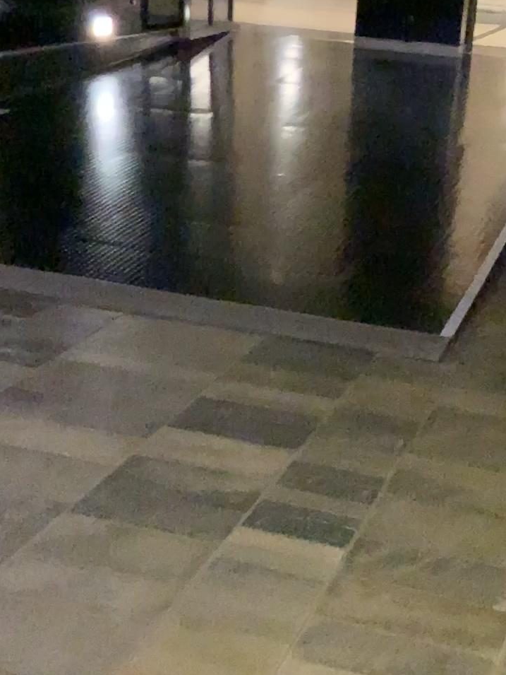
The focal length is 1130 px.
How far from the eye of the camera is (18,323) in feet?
14.7

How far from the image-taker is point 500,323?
4.68 meters

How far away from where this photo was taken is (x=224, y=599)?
2.65 metres

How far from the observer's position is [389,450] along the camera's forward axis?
3.49m

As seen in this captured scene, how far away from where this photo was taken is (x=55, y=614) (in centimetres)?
257

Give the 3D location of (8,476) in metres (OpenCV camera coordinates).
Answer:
(-0.69, 0.40, 3.22)

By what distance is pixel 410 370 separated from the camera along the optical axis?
4135 millimetres

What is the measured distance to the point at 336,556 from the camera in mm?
2854

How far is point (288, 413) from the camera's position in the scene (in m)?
3.73

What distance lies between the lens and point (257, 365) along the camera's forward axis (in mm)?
4128
